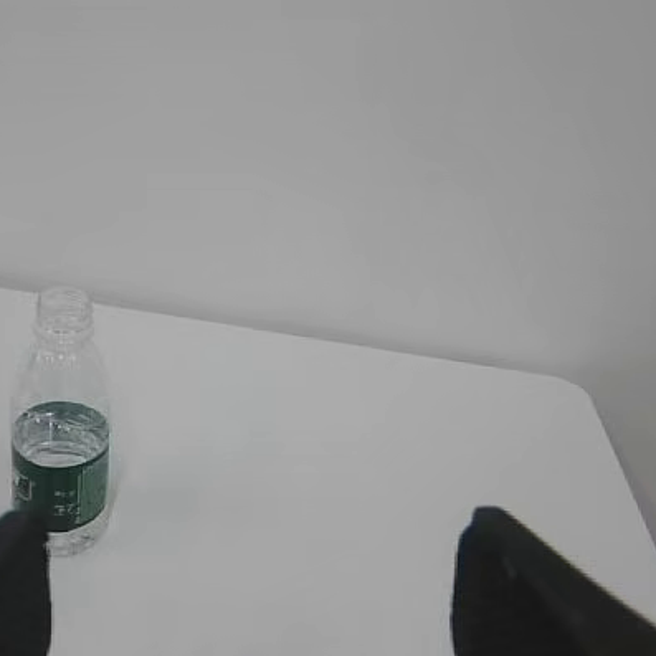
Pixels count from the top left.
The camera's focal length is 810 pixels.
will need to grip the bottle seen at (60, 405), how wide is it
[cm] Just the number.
5.4

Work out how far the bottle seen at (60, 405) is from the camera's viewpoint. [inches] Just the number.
18.0

